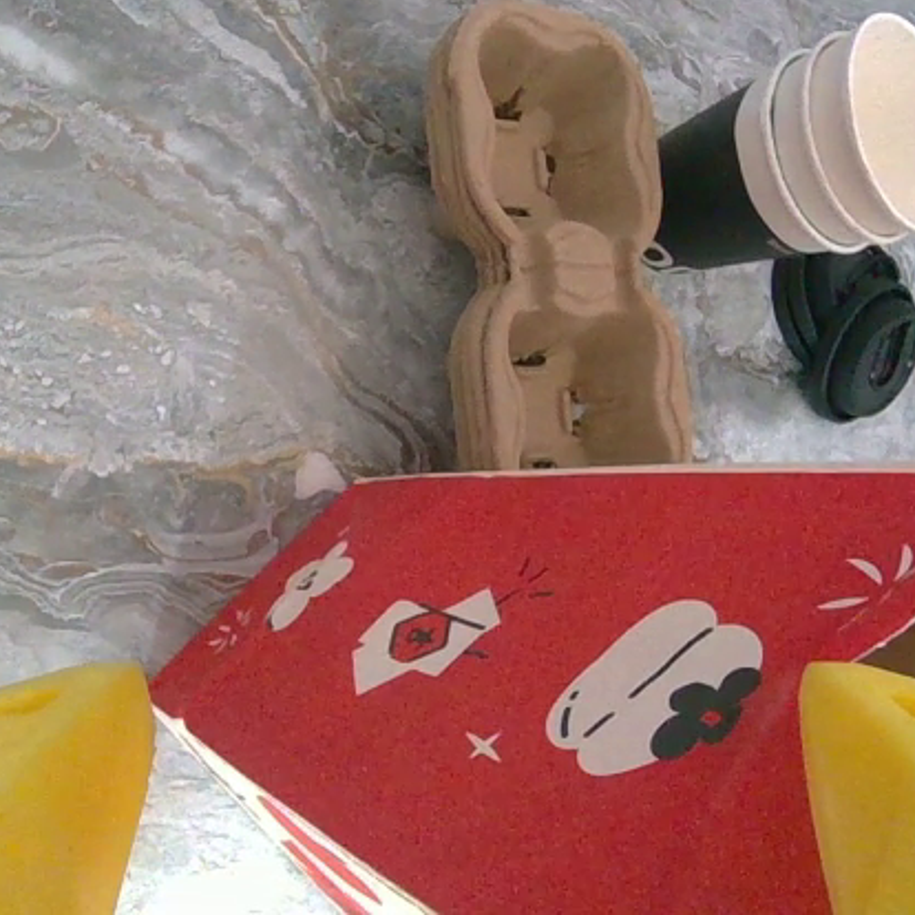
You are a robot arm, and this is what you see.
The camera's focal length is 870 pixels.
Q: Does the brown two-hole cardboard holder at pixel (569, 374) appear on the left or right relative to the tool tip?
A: Right
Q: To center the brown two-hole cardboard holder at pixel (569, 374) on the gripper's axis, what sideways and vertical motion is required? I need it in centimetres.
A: Right by 4.4 centimeters, down by 8.9 centimeters
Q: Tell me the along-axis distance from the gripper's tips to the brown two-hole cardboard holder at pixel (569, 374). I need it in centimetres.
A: 28.0 centimeters
